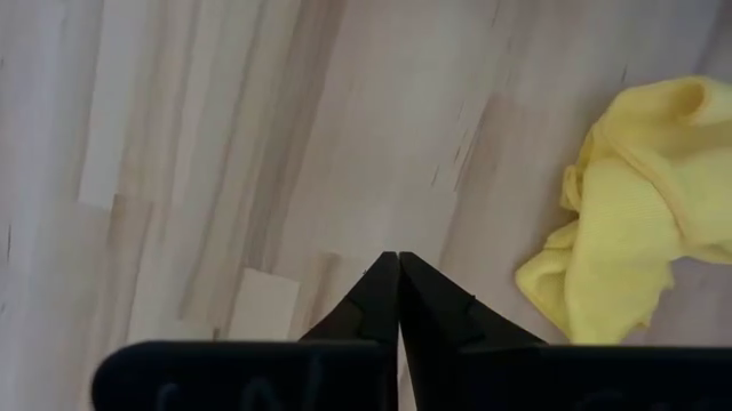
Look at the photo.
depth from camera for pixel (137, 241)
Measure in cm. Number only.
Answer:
25.8
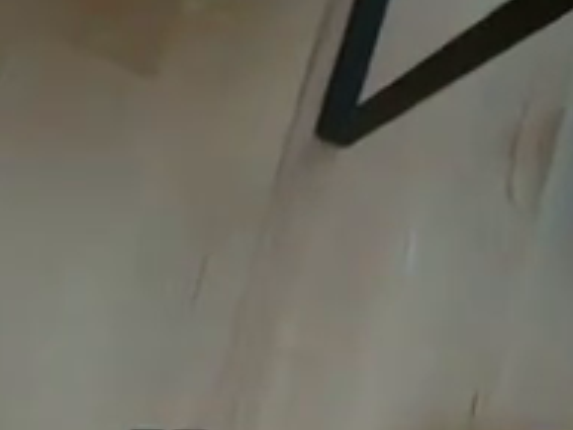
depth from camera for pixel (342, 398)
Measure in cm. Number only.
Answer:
31.4
